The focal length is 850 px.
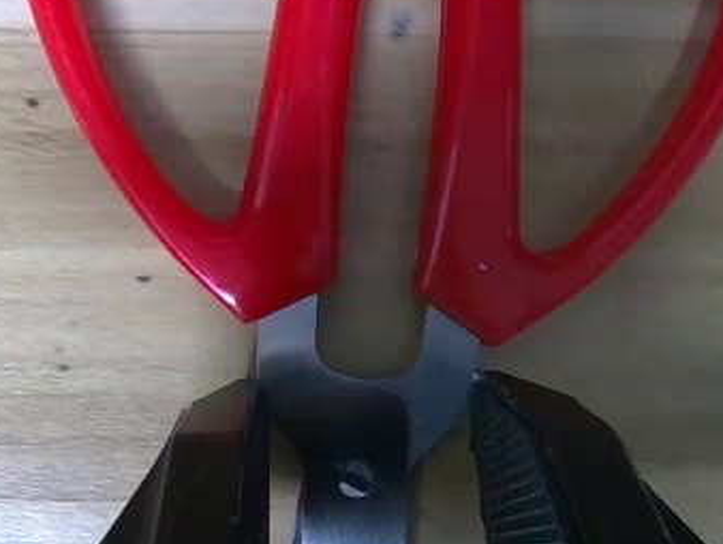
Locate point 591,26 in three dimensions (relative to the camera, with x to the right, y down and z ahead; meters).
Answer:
(0.029, -0.031, 0.110)

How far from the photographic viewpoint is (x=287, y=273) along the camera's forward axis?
98 mm

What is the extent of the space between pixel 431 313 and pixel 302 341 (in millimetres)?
15

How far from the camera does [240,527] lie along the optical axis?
73mm

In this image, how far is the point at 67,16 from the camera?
3.85 inches

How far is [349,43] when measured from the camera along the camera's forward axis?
102 mm

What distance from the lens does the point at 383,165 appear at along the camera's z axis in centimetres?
10.6

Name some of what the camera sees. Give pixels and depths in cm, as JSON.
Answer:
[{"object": "red-handled scissors", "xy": [309, 91], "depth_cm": 9.9}]

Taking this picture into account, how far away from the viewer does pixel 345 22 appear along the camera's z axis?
0.330ft

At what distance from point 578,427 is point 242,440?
35 millimetres

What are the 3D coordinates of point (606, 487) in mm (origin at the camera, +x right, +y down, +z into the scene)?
(22, 19, 76)

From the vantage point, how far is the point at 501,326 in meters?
0.100

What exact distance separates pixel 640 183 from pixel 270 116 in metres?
0.045

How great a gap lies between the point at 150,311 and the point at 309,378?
0.022m

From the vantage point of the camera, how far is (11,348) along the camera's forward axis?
0.101m
